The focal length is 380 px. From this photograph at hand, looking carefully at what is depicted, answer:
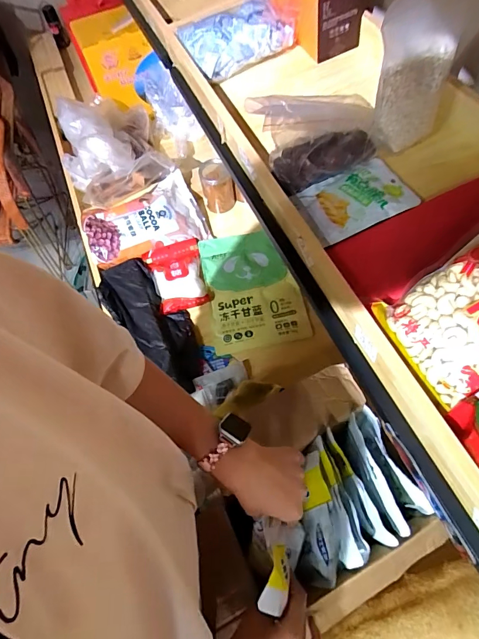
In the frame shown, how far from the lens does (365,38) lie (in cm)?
70.1

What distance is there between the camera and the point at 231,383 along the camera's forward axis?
2.686 feet

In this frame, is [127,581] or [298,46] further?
[298,46]

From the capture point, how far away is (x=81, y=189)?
114.4 centimetres

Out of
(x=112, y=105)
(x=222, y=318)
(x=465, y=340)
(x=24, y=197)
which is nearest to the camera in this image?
(x=465, y=340)

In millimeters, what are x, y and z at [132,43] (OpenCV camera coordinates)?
(-313, -803, 1104)

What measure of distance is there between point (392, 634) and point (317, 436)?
302 millimetres

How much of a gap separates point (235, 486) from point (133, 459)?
0.124m

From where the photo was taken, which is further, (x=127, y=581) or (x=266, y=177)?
(x=266, y=177)

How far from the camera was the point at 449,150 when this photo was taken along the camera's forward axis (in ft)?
1.821

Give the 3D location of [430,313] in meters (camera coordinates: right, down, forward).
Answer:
(0.198, -0.006, 0.393)

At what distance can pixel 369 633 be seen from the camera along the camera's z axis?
1.818 feet

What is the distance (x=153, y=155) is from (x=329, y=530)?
967 mm

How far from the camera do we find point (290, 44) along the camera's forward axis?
730 millimetres

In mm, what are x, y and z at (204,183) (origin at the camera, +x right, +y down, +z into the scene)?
(-94, -359, 1004)

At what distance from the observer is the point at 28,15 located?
1588 mm

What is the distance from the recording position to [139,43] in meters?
1.097

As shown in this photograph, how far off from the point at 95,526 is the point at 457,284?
38.2 centimetres

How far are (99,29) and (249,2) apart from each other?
68.1cm

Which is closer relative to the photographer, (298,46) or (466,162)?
(466,162)

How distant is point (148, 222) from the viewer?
0.985 metres

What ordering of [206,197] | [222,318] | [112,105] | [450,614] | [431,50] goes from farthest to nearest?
[112,105]
[206,197]
[222,318]
[450,614]
[431,50]
